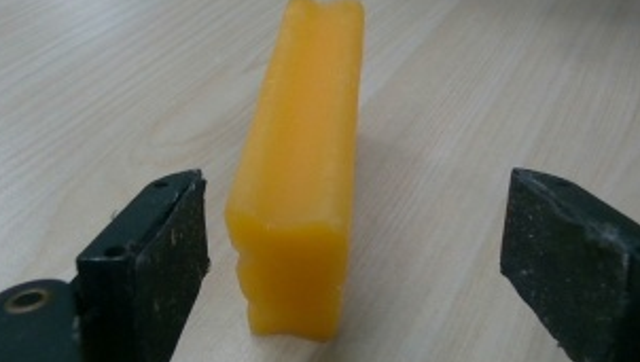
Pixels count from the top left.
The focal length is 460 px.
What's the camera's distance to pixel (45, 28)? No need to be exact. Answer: roughly 0.28 m
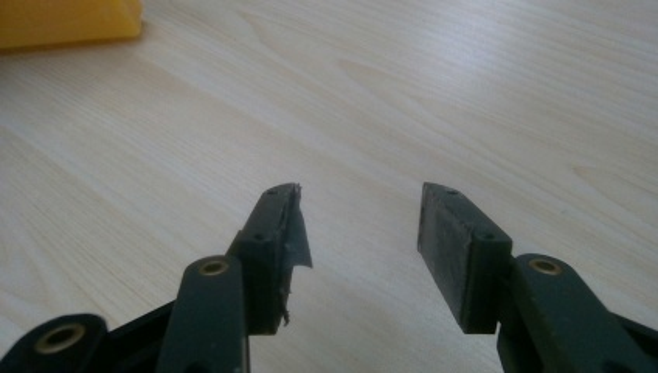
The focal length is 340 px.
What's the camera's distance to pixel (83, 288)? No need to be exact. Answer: roughly 0.15 m
